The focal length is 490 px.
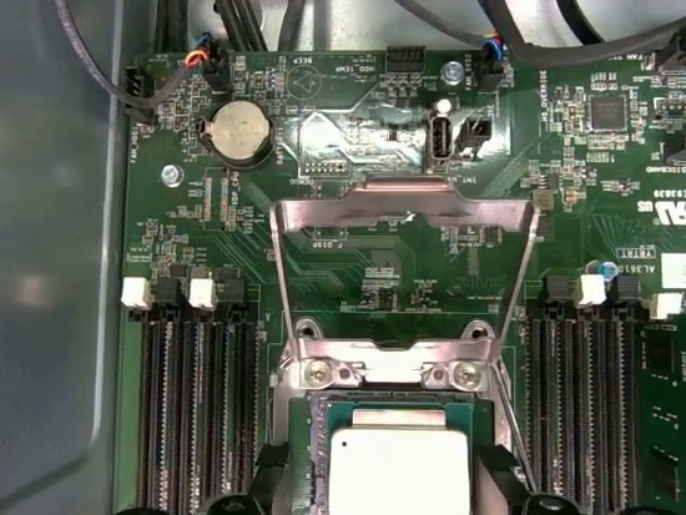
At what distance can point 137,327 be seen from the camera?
6.38 inches

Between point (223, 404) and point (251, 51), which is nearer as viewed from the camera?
point (223, 404)

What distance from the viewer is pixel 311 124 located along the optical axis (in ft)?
0.55

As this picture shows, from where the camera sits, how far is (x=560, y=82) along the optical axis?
0.17 m

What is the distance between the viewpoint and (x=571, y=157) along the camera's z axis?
16.3 cm

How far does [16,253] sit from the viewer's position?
4.78 inches

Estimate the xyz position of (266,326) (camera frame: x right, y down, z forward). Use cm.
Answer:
(-2.5, 2.3, 16.2)

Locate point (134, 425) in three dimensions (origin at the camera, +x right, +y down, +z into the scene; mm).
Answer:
(-68, 55, 160)

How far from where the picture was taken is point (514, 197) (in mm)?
165

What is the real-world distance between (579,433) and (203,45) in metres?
0.17

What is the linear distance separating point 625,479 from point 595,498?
0.036ft

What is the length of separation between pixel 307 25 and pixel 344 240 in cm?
8.7

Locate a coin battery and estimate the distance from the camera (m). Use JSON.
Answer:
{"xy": [238, 131], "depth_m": 0.163}

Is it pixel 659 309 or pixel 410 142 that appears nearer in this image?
pixel 659 309

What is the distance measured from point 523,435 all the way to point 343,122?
0.12 meters

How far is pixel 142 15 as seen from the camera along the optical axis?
0.18 metres

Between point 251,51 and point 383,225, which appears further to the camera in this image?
point 251,51

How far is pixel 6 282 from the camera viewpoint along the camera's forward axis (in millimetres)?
118
